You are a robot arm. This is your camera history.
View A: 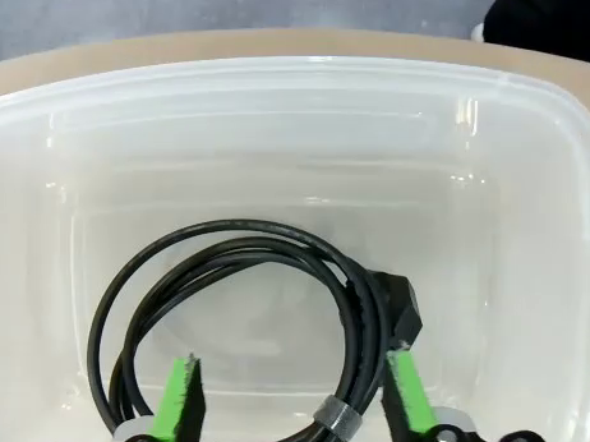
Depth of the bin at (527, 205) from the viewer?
21.2cm
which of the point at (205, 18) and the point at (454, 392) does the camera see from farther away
the point at (205, 18)
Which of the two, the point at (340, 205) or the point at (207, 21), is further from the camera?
the point at (207, 21)
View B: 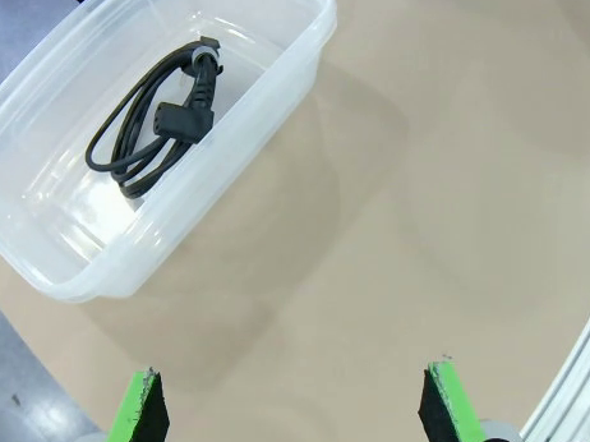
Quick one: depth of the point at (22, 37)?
172.1cm
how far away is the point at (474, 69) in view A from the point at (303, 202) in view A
13.4cm
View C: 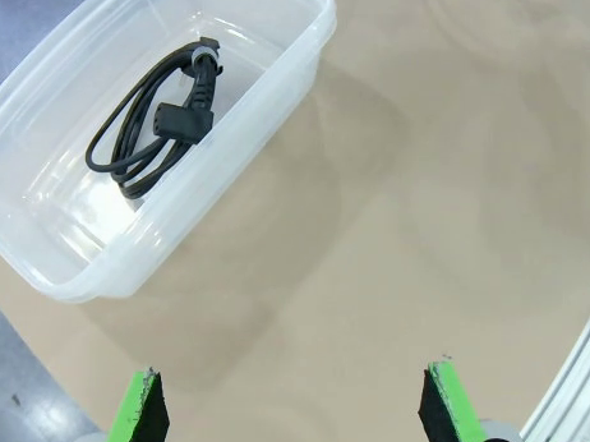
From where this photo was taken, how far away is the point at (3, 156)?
37.3cm
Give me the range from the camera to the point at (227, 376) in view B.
36.8cm
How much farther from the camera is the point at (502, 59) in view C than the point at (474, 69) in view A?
29.9cm
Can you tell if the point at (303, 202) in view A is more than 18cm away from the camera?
yes
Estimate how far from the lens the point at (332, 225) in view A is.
27.2cm
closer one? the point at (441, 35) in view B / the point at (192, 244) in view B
the point at (192, 244) in view B
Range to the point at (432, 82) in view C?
45.6cm
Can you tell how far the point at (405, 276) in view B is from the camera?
38.9cm
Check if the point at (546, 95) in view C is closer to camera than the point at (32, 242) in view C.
no
